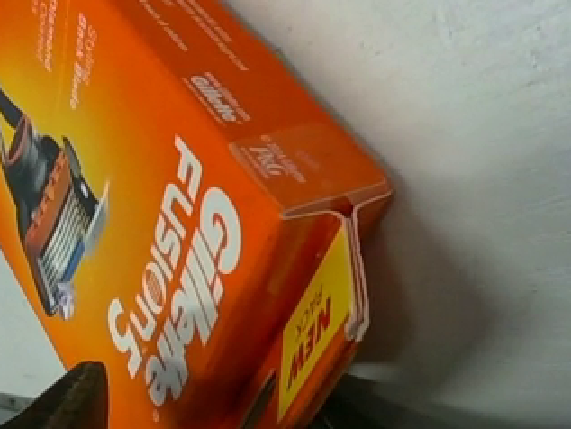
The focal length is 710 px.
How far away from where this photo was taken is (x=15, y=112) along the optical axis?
0.588ft

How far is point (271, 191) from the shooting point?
106mm

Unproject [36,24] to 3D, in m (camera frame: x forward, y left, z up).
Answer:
(0.162, 0.057, 0.044)

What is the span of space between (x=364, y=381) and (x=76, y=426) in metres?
0.055

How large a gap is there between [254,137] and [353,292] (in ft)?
0.105

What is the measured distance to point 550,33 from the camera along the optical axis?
0.099m

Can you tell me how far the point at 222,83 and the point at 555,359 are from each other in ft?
0.223

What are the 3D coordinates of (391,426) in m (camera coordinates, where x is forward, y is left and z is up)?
(0.132, -0.020, -0.039)

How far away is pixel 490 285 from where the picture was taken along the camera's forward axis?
11.1 cm

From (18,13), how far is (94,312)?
0.075 metres

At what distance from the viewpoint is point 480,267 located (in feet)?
0.369

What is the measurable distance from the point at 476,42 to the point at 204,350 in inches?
2.58

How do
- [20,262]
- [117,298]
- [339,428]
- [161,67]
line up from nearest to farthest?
[339,428]
[161,67]
[117,298]
[20,262]

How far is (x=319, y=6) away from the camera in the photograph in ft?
0.422

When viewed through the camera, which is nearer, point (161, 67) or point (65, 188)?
point (161, 67)

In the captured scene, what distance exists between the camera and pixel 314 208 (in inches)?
4.20

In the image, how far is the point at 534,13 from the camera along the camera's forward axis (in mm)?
100

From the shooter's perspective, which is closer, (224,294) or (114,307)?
(224,294)

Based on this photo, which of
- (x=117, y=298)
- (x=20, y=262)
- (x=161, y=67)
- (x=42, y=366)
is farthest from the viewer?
(x=42, y=366)

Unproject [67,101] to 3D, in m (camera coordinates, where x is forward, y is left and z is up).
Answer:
(0.154, 0.048, 0.025)

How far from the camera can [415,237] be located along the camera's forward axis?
121mm

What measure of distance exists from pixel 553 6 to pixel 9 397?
313 millimetres

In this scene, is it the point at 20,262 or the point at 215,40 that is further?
the point at 20,262
